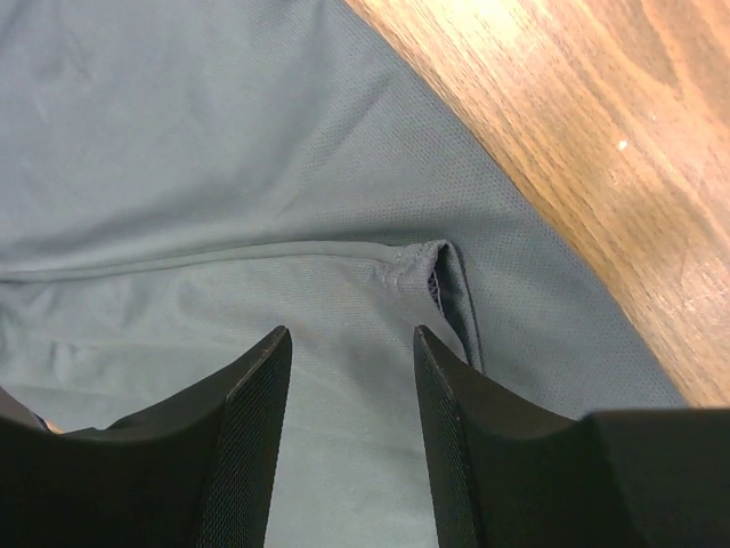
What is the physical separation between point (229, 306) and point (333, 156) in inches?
3.55

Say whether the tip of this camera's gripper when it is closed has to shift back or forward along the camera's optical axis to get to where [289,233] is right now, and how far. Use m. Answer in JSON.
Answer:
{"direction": "forward", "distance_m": 0.043}

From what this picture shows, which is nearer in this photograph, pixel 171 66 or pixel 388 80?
pixel 388 80

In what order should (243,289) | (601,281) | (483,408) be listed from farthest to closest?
(243,289)
(601,281)
(483,408)

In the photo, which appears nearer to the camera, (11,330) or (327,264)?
(327,264)

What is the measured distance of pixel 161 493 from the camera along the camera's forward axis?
0.058 m

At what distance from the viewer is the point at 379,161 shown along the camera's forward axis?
0.169 meters

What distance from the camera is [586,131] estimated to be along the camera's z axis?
141 millimetres

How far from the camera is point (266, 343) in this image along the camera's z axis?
0.420 ft

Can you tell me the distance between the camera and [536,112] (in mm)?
145

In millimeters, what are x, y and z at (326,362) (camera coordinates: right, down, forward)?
(-19, 39, 203)

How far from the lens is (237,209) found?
19.9 cm

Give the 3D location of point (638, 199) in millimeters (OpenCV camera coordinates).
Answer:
(85, -24, 140)

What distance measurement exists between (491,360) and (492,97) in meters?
0.095

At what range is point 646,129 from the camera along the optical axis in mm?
135

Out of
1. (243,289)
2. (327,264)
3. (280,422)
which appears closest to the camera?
(280,422)

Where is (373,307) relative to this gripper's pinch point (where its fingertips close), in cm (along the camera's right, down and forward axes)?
(0.8, -0.7, 3.6)

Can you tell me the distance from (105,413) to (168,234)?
5.54 inches

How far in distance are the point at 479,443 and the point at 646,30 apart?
133 millimetres

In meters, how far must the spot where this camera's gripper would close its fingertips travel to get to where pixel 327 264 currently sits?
0.048

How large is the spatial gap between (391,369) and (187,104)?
14.5 centimetres

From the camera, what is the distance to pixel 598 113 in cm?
13.8

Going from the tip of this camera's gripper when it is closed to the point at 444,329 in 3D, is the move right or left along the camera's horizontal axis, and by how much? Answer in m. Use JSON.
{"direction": "right", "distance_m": 0.034}

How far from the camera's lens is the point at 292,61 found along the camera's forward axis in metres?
0.171

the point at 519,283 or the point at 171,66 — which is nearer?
the point at 519,283

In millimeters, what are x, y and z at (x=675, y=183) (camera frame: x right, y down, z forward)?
(94, -28, 136)

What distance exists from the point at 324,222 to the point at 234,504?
119mm
